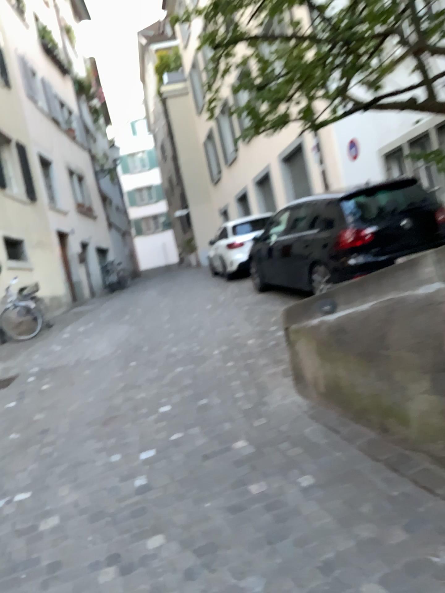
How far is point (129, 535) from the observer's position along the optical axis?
91.5 inches

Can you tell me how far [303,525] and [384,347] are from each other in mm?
998

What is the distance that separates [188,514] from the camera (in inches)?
93.7

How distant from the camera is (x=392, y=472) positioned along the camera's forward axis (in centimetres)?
236

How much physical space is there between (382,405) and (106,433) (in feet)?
6.31

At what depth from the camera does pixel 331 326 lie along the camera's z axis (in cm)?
304

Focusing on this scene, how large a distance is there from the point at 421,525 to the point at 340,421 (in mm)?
959

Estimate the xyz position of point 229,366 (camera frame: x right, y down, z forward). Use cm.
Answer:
(7, 67, 438)

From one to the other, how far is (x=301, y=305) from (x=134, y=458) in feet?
4.72

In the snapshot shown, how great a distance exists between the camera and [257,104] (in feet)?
11.4

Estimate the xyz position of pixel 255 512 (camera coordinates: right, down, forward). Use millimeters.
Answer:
(154, 1017, 2283)

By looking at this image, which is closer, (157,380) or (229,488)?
(229,488)

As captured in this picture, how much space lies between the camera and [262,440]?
292 centimetres

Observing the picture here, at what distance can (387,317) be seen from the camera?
257 cm

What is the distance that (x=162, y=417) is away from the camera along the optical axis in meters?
3.60

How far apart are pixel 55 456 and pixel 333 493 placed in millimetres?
1946

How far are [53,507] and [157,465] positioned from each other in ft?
1.96

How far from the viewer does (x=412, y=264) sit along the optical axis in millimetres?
2357

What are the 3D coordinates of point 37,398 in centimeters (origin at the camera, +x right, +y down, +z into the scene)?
(-173, 102, 468)
